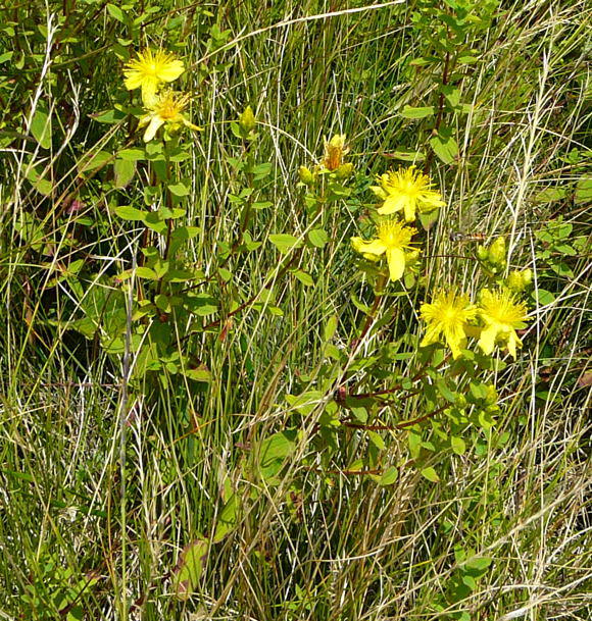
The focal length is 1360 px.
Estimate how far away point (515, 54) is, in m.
0.592
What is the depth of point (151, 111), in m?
0.457
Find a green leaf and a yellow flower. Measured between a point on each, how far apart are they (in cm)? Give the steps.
Green leaf: at (190, 568), depth ~ 45.4 cm
Yellow flower: at (406, 193), depth ~ 45.8 cm
Gap in the image plane ~ 14.6 cm
Depth gap = 45.8 - 45.4 = 0.4 cm
Straight-line distance = sqrt(gap in the image plane**2 + depth gap**2) = sqrt(14.6**2 + 0.4**2) = 14.6 cm
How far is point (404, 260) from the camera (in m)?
0.445
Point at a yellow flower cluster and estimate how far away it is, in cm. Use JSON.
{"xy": [395, 230], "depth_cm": 44.3}
